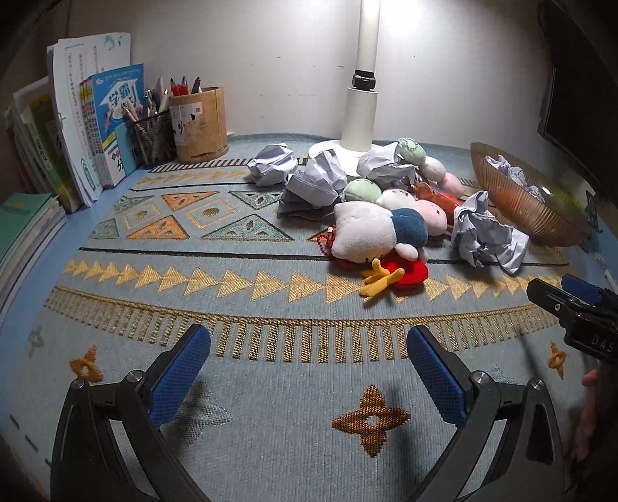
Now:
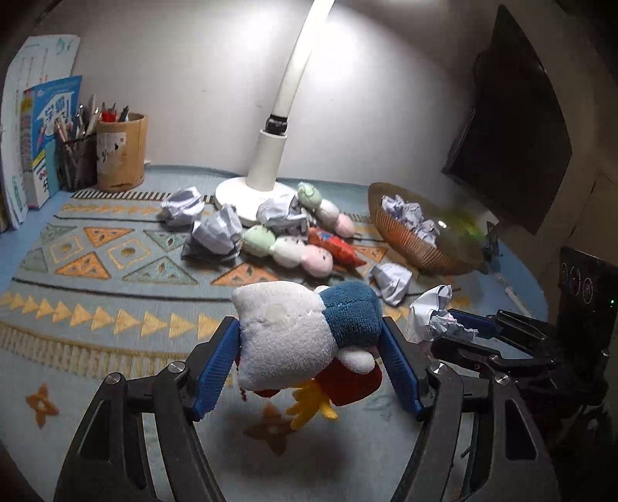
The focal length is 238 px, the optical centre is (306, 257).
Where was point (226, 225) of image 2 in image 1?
[326, 171]
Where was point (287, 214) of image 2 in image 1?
[393, 162]
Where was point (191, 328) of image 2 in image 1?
[281, 288]
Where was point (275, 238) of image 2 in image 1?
[381, 190]
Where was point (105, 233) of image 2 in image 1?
[185, 197]
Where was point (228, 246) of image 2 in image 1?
[331, 195]
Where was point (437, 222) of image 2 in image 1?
[541, 188]
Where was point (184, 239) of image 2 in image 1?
[276, 197]
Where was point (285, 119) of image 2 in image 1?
[371, 73]
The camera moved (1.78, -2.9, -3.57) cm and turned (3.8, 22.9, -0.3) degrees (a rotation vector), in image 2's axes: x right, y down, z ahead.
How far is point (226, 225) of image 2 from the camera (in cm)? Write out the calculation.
In image 1: (326, 171)
Lens distortion: small
Corrected for the turn = (326, 171) rotated by (-3.8, -22.9, 0.3) degrees = (229, 185)
Disparity in y = 185 - 225 = -40 px
Pixels from centre = 185 - 257 = -72 px
Depth = (focal length * move down - pixels from centre * move ahead) / disparity = (238 * (-2.9) - (-72) * (-3.57)) / (-40) = (-690.2 - 257.04) / (-40) = -947.24 / (-40) = 23.7 cm
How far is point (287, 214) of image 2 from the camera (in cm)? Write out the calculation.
In image 1: (393, 162)
Lens distortion: too large to triangulate
Depth by eye ≈ 26.7 cm
